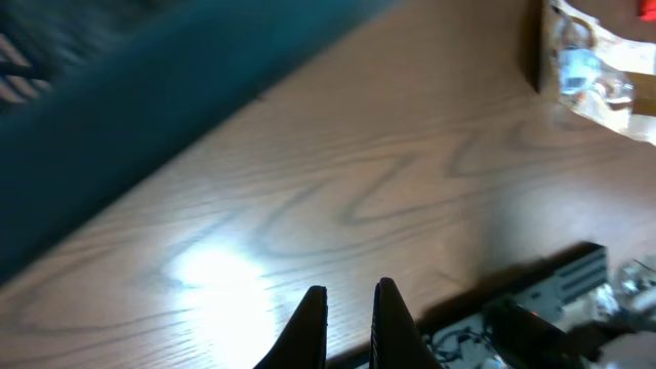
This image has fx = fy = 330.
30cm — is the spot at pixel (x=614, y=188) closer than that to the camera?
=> No
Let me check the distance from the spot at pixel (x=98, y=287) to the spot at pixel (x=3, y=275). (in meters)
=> It comes to 0.067m.
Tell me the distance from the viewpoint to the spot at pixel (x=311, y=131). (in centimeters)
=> The depth is 33.2cm.
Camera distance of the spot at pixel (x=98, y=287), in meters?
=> Its depth is about 0.291m.
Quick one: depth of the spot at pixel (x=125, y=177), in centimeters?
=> Roughly 27.8cm.
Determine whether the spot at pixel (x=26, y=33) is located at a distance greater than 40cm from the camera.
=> No
